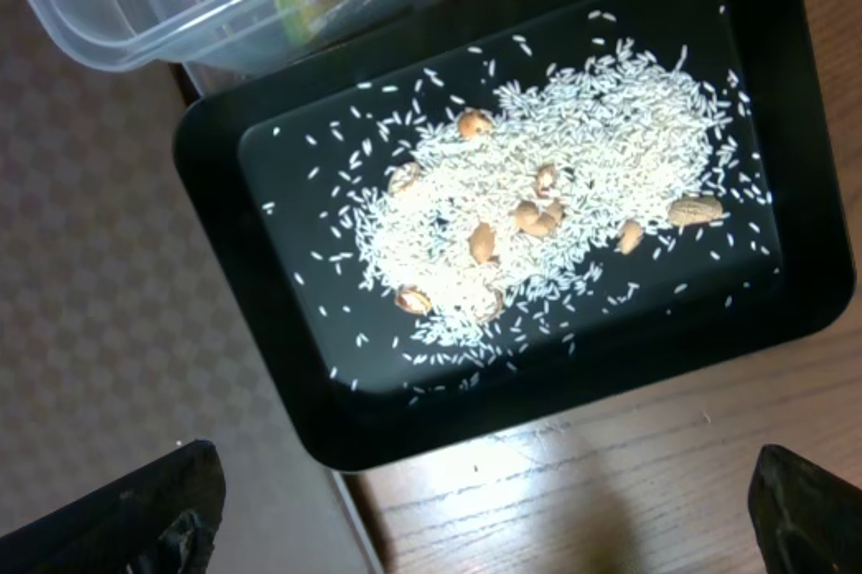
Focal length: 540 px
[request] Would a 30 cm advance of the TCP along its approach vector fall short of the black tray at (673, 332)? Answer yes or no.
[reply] no
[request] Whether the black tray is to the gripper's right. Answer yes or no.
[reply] yes
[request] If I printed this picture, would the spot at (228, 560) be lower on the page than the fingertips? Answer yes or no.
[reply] yes
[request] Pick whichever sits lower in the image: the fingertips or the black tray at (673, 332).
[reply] the fingertips
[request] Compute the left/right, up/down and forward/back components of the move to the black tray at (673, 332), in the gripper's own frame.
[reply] right 10.2 cm / down 6.6 cm / forward 18.0 cm
